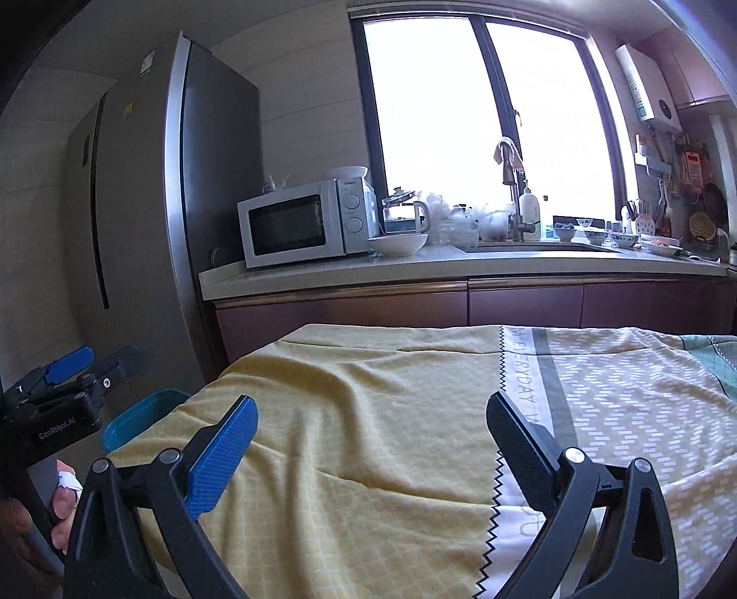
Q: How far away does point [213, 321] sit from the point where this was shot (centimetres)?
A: That's 80.9 centimetres.
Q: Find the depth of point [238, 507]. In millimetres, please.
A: Depth: 163 millimetres.
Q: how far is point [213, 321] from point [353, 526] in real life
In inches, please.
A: About 32.8 inches, straight-line.
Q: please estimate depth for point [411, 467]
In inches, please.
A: Depth: 7.8 inches.
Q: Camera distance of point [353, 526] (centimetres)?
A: I'd estimate 15.1 centimetres.
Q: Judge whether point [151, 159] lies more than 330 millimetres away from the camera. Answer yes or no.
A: yes
